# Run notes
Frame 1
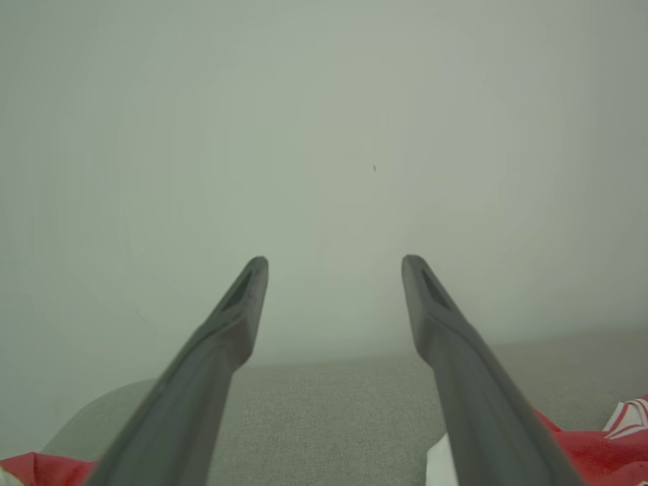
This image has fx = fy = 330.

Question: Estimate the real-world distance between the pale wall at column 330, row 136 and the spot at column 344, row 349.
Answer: 14.5 inches

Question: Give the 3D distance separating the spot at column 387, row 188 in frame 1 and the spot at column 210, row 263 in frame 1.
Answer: 12.3 inches

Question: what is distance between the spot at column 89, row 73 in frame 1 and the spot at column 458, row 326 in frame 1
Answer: 23.5 inches

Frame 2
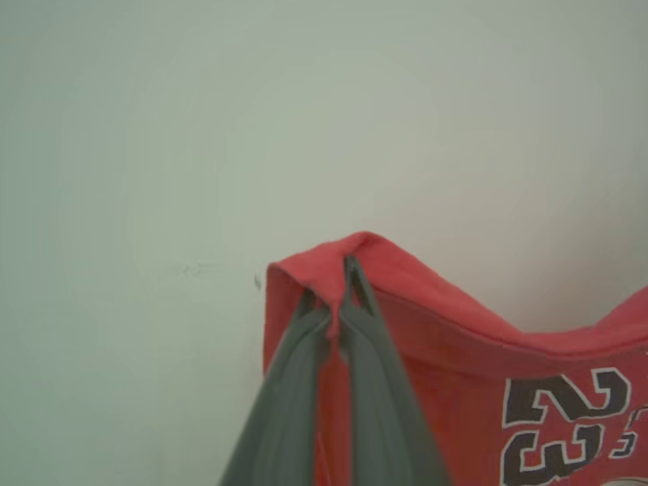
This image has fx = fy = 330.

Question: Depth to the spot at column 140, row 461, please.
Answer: 7.9 inches

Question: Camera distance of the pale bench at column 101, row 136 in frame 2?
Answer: 6.8 inches

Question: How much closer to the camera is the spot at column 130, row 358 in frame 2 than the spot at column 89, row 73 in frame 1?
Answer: 11.0 inches

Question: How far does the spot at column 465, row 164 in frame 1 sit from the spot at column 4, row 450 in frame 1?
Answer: 39.9 inches

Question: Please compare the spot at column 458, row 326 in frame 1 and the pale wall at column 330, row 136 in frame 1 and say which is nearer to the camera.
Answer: the spot at column 458, row 326 in frame 1

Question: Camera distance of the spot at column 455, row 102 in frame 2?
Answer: 9.9 inches

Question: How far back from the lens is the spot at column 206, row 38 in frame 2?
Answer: 7.1 inches

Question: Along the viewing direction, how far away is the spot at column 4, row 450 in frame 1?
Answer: 23.5 inches

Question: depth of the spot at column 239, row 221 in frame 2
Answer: 7.9 inches

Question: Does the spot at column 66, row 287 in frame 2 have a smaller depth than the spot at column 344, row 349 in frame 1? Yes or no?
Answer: yes

